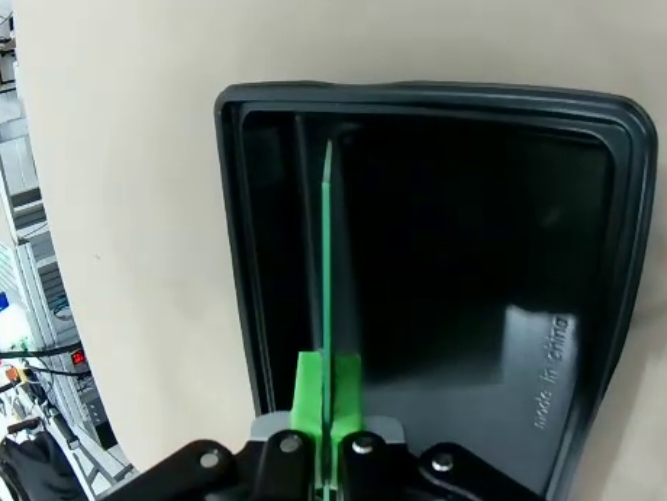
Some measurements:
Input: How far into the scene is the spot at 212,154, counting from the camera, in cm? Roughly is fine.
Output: The depth is 24cm.
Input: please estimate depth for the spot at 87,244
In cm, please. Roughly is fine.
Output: Roughly 39cm from the viewpoint.
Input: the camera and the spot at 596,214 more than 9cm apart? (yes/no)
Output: Yes
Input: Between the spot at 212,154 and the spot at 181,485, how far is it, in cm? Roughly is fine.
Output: Best guess: 17cm.
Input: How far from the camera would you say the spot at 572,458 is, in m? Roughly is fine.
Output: About 0.13m from the camera.
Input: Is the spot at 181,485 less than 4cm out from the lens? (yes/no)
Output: No
